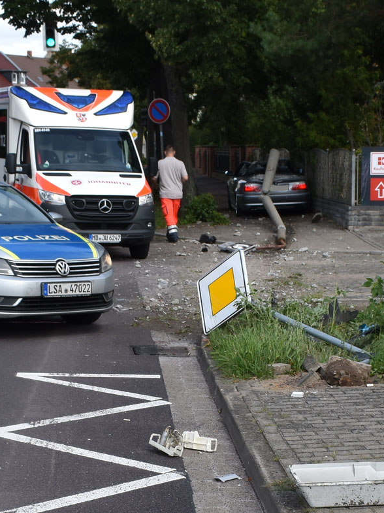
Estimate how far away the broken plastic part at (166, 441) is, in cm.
537.1
